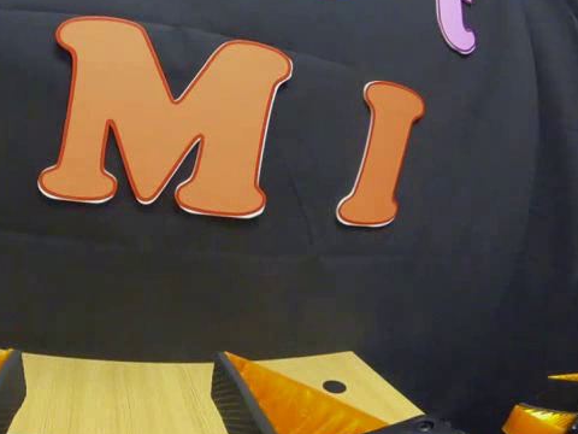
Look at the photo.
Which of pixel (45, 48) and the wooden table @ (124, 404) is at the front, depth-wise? Pixel (45, 48)
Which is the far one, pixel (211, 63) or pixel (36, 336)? Pixel (36, 336)
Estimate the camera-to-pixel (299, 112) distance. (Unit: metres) 0.545 m
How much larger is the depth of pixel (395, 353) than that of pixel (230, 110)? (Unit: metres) 0.418 m
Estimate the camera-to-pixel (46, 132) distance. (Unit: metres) 0.431 m
